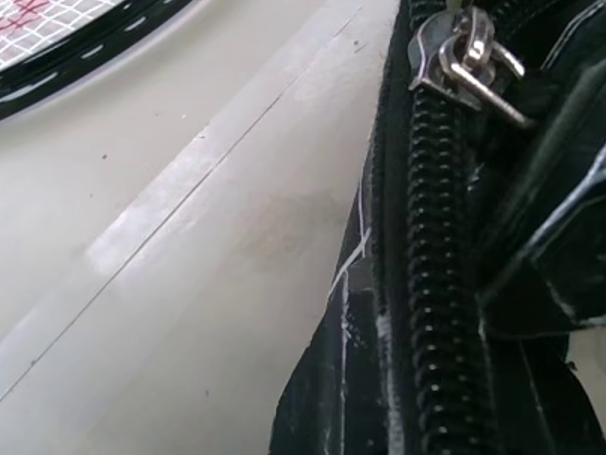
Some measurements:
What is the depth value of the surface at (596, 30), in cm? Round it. Somewhere near 6cm.
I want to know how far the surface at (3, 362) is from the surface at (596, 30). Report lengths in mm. About 190mm, straight-line.
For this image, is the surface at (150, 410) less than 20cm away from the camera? Yep
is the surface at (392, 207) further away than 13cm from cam Nope
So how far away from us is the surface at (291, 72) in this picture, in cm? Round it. Close to 25cm.
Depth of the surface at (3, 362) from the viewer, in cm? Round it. Roughly 19cm from the viewpoint.
